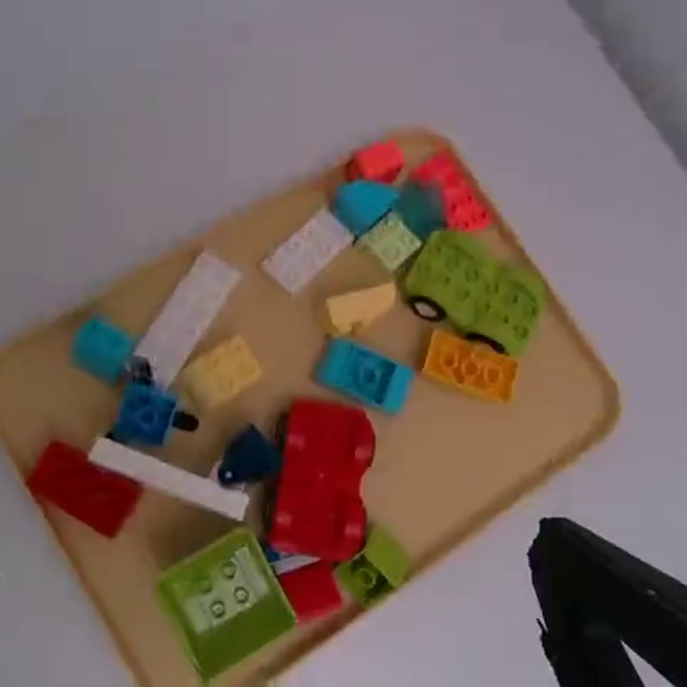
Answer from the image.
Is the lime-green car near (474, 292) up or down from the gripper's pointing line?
To aim directly at the lime-green car near (474, 292), the end effector must shift, in its own frame, down.
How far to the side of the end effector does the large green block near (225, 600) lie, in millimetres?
23 mm left, more or less.
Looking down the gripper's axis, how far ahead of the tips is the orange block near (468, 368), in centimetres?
Estimated 26.4 cm.
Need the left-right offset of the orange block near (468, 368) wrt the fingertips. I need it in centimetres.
13.9 cm right to line up with the orange block near (468, 368).
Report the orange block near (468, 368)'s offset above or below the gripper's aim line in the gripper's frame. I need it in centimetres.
For the arm to point straight at the orange block near (468, 368), its up/down shift in the tool frame is 10.6 cm down.
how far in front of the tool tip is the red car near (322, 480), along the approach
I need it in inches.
That'd be 8.1 in.
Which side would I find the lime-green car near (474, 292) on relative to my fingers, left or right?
I'd say right.
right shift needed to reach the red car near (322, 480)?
yes
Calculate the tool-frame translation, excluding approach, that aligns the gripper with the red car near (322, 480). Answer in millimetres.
Aligning the claw with the red car near (322, 480) in the end effector's frame takes 37 mm right and 154 mm down.
